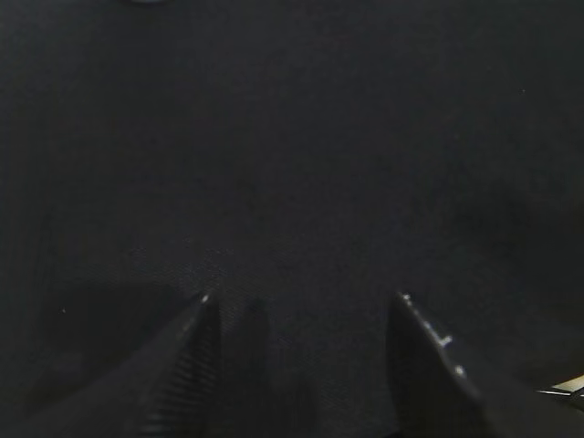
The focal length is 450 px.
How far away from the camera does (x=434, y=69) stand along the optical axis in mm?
339

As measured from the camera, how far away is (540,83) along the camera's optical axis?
1.084 feet

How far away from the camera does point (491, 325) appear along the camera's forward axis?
252mm

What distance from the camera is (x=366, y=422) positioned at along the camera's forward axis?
0.232 meters

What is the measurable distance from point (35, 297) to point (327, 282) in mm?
171

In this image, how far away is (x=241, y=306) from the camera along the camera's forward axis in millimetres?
259

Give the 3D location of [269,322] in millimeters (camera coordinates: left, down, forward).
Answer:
(13, 67, 255)

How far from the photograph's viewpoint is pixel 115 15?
0.374 metres

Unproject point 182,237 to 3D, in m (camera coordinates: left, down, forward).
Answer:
(0.068, 0.021, 0.280)

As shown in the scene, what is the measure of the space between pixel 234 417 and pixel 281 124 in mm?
188

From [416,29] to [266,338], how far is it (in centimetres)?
26.4

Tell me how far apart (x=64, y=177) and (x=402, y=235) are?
22.5cm

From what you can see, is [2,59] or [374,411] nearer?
[374,411]

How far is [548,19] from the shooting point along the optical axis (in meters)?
0.361

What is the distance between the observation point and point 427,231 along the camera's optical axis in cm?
27.9

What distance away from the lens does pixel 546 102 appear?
32.2cm

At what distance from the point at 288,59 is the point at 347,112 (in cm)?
6.7

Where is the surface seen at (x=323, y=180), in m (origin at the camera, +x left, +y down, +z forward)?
(-0.021, -0.016, 0.297)

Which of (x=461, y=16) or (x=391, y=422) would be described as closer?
(x=391, y=422)

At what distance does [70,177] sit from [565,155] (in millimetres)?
330

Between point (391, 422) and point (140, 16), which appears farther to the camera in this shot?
point (140, 16)
